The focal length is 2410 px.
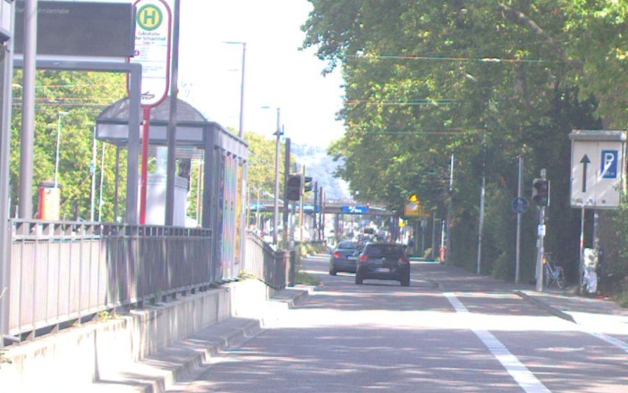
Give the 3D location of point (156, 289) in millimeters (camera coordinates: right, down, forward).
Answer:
(-1745, 1023, 26720)

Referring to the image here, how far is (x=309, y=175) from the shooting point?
69374 millimetres

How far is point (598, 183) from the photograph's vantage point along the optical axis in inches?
2485

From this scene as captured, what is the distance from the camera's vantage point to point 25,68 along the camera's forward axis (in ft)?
57.2

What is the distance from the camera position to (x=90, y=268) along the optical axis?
21.1 metres

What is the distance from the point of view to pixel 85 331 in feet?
65.3

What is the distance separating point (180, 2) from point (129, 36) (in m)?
2.99

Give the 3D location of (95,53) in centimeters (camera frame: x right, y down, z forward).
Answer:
(-249, -162, 2758)

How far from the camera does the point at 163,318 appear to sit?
25862mm

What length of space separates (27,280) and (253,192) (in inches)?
939

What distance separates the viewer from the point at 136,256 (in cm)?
2462

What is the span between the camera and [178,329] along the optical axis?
27.7 metres

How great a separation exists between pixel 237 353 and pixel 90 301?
283 inches

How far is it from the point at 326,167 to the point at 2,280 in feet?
175

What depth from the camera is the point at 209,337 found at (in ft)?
98.0

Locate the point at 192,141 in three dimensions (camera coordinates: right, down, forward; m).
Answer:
(-1.63, -0.73, 32.38)

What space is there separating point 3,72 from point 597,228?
60792mm
